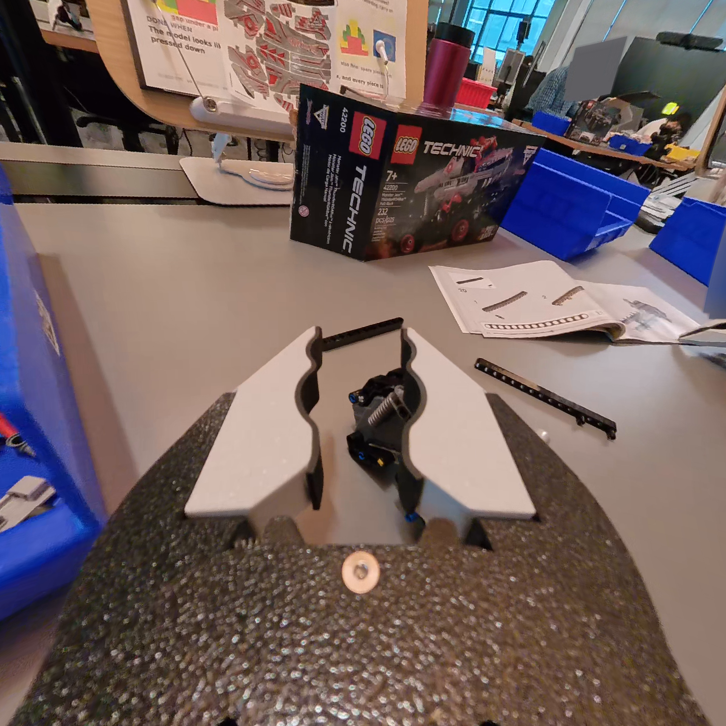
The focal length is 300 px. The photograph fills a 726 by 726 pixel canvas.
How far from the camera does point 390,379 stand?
171 mm

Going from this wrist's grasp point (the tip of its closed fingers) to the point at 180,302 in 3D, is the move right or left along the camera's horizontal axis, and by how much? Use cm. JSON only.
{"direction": "left", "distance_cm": 15.0}

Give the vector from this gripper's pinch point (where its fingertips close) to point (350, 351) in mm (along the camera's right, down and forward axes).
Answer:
(-11, 5, 100)

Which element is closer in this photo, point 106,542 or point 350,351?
point 106,542

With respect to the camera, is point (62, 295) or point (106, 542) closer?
point (106, 542)

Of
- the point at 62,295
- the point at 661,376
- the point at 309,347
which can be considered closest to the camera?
the point at 309,347

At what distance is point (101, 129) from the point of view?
2.102 metres

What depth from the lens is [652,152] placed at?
3.089 metres

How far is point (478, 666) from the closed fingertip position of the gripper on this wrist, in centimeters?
12.6

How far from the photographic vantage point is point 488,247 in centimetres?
47.2

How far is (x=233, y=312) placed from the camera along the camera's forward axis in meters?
0.255

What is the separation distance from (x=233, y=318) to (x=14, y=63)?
0.637 m

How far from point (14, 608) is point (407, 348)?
15.6cm

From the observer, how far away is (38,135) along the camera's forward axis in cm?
127.6

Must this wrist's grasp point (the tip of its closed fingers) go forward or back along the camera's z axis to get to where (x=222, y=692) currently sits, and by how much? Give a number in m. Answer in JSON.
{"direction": "back", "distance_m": 0.114}

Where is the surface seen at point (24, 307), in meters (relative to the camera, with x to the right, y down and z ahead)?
(-0.117, -0.019, 0.105)

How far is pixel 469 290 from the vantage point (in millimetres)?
361

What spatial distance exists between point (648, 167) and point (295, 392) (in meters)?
4.946

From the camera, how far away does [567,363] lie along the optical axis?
30.2 cm

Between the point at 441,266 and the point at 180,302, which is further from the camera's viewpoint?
the point at 441,266

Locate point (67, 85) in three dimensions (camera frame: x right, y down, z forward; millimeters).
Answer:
(-1201, -1127, 1238)

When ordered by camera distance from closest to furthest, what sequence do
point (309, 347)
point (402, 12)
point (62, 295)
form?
point (309, 347), point (62, 295), point (402, 12)

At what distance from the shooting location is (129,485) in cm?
15.3

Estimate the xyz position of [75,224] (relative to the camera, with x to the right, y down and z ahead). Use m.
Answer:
(-0.275, -0.132, 0.292)

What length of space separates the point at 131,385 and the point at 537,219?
587 millimetres

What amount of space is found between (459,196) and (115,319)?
378mm

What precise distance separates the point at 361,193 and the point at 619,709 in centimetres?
34.7
